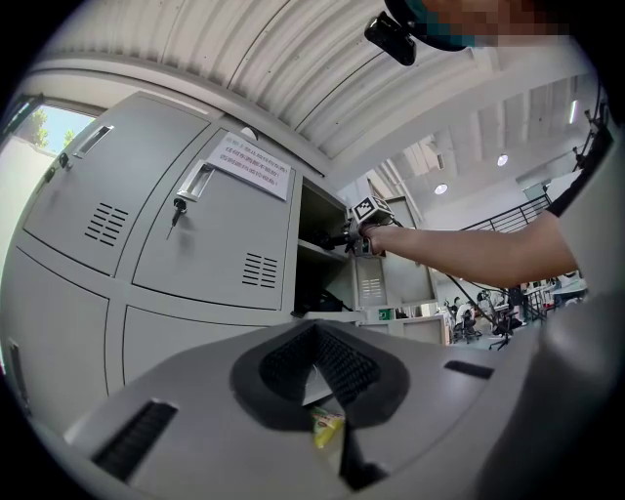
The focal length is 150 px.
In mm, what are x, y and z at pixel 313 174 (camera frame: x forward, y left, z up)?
(1367, 7, 748)

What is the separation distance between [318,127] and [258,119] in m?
0.566

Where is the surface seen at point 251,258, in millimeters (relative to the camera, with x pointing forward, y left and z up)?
(273, 123, -17)

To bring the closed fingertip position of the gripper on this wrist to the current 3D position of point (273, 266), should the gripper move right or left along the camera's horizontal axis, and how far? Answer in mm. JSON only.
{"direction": "left", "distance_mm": 93}

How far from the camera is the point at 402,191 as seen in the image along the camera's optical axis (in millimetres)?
4303

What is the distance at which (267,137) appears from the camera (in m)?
1.052

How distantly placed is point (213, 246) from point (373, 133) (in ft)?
4.984

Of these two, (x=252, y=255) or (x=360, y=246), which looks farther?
(x=360, y=246)

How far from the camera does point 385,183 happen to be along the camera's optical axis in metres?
3.579

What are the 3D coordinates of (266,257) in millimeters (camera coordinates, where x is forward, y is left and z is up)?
(295, 100, -16)

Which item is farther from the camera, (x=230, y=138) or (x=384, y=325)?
(x=384, y=325)

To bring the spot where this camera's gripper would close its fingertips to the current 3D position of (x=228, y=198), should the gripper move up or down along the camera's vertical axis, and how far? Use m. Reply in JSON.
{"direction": "up", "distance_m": 0.159}

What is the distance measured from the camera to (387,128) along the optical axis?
96.5 cm

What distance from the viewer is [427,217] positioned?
5.349 metres

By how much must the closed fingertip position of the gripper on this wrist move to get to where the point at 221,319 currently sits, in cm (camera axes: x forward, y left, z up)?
(9.2, 15.9, -6.1)

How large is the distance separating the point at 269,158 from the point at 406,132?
4.080 feet

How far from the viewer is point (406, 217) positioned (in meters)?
0.500

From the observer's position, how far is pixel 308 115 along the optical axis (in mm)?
1050

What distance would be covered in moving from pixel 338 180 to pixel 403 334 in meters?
1.463

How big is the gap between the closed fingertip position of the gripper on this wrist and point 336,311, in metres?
0.435

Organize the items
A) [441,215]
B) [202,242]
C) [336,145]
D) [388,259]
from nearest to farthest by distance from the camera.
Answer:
[202,242], [388,259], [336,145], [441,215]

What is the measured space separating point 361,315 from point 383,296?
0.316 feet

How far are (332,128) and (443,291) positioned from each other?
6655 mm

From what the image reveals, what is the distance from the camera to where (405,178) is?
14.028ft

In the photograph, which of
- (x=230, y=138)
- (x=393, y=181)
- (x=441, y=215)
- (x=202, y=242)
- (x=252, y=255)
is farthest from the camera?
(x=441, y=215)

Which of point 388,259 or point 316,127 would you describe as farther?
point 316,127

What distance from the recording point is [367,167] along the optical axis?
127.1 cm
